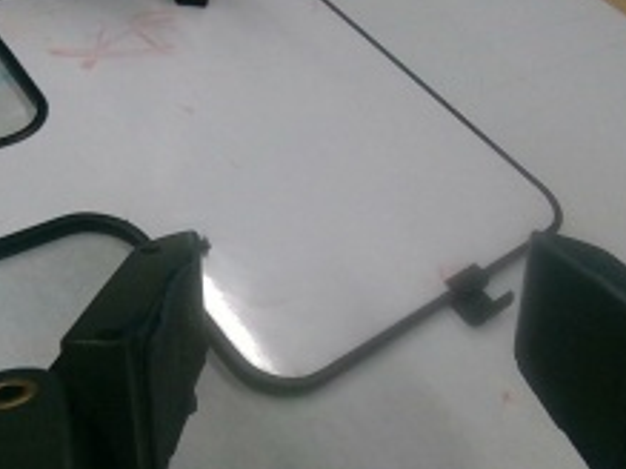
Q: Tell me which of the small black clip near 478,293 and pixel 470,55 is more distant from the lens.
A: It would be pixel 470,55.
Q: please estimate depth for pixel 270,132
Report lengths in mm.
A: 238 millimeters or so.
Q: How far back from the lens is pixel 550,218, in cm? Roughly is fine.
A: 25 centimeters or so.
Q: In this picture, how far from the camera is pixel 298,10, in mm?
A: About 304 millimeters from the camera.
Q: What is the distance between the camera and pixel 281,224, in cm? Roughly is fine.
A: I'd estimate 21 centimeters.
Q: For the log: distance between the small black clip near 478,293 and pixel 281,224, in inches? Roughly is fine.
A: They're about 3 inches apart.
